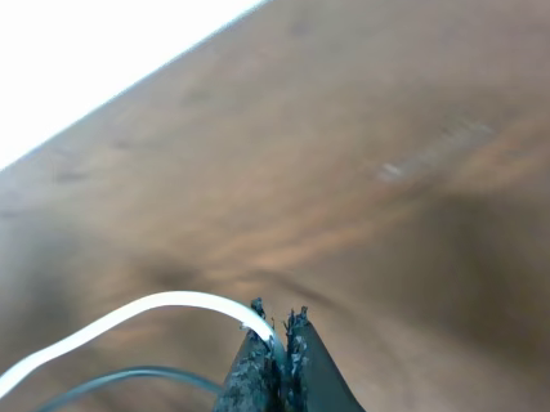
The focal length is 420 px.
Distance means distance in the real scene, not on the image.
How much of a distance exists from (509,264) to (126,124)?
0.425 m

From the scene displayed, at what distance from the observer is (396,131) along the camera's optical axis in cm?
32.8

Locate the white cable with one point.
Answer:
(177, 298)

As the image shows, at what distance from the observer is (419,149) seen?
0.311 m

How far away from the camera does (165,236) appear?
1.257 feet

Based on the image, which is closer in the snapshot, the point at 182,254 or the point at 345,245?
the point at 345,245

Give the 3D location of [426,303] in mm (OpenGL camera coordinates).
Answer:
(94, -60, -258)

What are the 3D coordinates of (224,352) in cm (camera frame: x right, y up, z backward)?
(-3.7, -10.6, -30.2)

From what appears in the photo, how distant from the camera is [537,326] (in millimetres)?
227

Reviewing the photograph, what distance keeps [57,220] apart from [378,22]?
0.400m

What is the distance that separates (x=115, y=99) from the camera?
21.22 inches

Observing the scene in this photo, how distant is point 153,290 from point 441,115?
274mm

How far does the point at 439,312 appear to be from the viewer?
9.93 inches

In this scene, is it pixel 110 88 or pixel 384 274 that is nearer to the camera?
pixel 384 274

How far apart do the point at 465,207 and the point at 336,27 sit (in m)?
0.236

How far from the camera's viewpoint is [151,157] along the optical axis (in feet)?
1.467

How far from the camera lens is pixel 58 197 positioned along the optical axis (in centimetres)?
49.0
